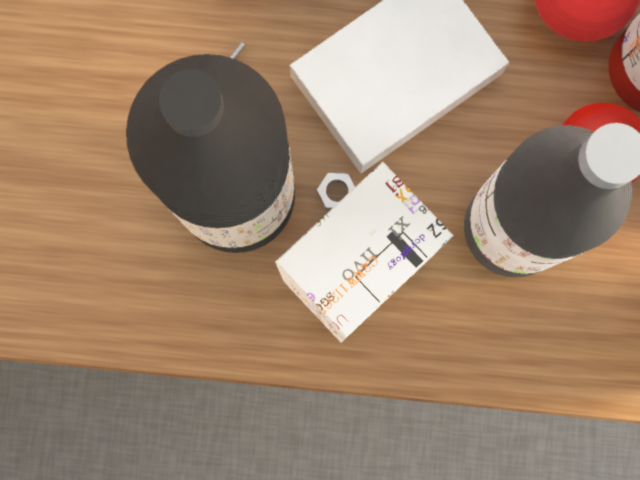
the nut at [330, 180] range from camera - 85.9cm.
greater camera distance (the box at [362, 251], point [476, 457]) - Point [476, 457].
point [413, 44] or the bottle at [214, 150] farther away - Point [413, 44].
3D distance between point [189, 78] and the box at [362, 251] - 18.4cm.
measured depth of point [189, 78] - 56.4cm.
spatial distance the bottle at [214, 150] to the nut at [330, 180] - 27.1cm.
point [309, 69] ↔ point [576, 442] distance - 92.6cm.
